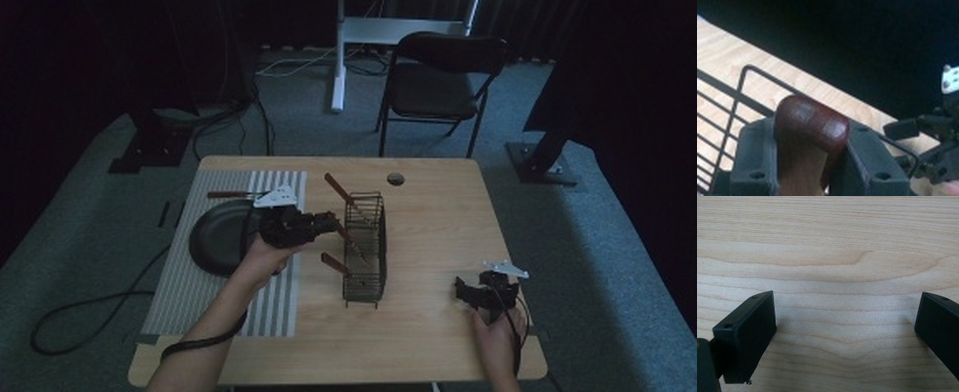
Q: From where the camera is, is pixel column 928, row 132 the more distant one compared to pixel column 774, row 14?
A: No
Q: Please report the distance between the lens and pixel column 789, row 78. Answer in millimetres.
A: Estimated at 544 millimetres.
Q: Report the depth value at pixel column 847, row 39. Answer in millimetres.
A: It's 1384 millimetres away.
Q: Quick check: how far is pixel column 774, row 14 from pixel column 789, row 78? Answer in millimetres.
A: Around 984 millimetres.
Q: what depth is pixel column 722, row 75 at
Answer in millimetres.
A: Its depth is about 485 millimetres.
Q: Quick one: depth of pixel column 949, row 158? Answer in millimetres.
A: Around 383 millimetres.
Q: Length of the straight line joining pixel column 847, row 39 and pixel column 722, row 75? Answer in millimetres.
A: It's about 937 millimetres.
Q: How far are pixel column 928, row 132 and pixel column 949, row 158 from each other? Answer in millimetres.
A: Around 78 millimetres.
